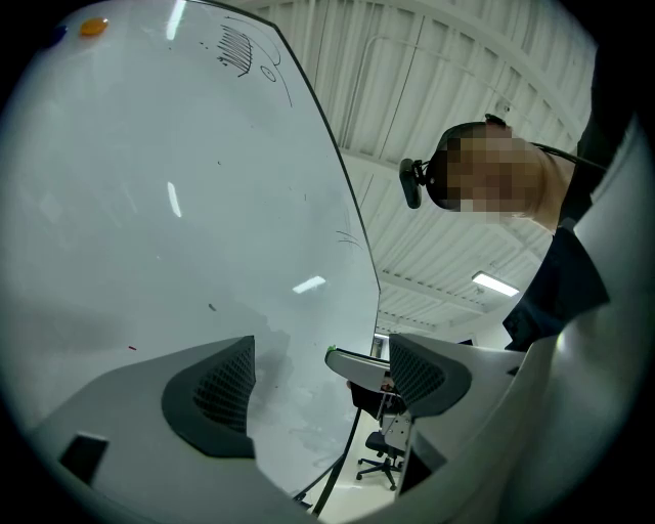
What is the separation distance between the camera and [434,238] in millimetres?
1862

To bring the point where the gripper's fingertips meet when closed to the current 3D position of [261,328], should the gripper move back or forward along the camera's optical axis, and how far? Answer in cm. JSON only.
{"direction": "forward", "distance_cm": 5.0}

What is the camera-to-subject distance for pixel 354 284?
1.536ft

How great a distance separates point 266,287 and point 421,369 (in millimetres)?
163

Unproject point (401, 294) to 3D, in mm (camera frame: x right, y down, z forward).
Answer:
(1590, 706, 3067)

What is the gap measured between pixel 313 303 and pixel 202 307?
0.585 feet

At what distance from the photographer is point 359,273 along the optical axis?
0.523 metres

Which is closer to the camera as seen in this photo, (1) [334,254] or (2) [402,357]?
(2) [402,357]

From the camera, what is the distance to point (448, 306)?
9.584ft

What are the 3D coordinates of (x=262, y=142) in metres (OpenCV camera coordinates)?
(-0.083, -0.154, 0.162)

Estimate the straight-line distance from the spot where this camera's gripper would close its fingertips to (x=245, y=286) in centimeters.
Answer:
10.3

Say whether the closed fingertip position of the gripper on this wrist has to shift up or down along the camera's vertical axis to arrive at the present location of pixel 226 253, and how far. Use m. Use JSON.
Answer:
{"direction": "up", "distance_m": 0.061}

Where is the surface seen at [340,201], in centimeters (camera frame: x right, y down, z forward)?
(3.4, -15.7, 38.6)

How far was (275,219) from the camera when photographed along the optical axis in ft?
0.617

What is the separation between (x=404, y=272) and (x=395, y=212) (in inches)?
50.44

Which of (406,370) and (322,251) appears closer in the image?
(406,370)

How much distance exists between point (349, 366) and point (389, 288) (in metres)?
3.139

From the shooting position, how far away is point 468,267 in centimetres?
201.5

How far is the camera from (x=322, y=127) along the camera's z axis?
0.318 meters

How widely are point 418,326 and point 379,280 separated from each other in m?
2.713

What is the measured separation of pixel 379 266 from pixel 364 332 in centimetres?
223.5

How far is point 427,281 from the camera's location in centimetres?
260.0

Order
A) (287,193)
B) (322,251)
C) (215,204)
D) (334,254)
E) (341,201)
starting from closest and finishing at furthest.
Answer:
1. (215,204)
2. (287,193)
3. (322,251)
4. (334,254)
5. (341,201)

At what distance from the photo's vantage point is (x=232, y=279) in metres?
0.134

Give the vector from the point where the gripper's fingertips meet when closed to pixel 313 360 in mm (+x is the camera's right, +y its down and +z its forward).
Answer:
(-32, 127, 140)

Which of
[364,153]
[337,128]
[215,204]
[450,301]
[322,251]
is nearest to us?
[215,204]

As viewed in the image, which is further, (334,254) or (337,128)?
(337,128)
